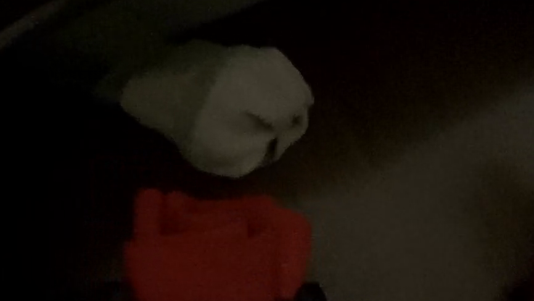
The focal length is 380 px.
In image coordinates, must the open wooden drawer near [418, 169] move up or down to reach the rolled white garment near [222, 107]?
Up
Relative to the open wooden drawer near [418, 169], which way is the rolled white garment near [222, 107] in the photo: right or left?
Left
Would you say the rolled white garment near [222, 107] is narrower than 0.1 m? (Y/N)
Y
